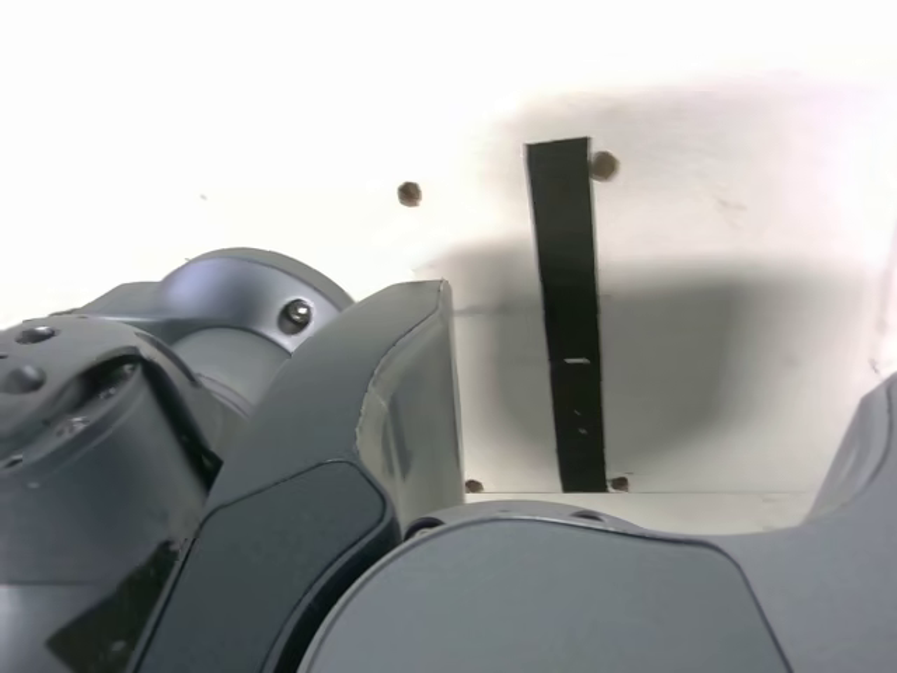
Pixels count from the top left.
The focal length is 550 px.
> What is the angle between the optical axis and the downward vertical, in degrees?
31°
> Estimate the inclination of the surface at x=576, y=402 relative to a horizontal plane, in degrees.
0°
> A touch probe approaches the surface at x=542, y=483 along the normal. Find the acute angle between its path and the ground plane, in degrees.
90°
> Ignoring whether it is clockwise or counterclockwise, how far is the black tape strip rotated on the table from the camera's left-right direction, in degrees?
80°
